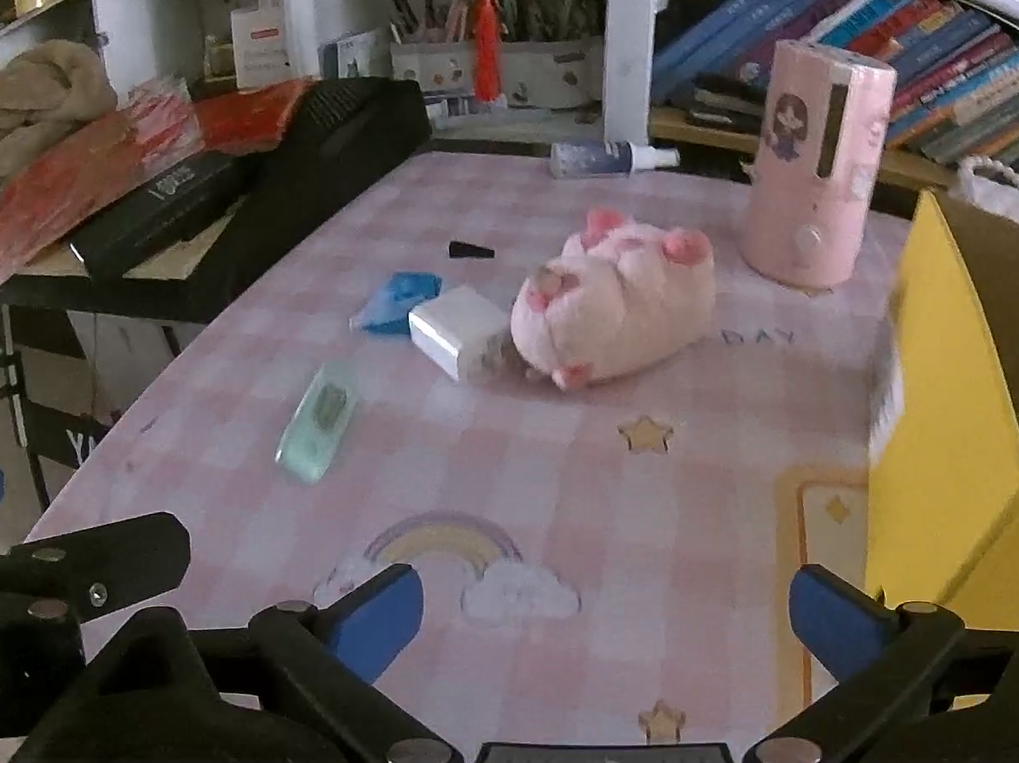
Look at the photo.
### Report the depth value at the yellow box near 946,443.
Around 19.3 cm.

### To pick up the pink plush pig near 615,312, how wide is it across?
Around 10.6 cm.

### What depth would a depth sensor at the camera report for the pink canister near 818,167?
Around 36.4 cm.

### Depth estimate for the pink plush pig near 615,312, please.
Around 29.8 cm.

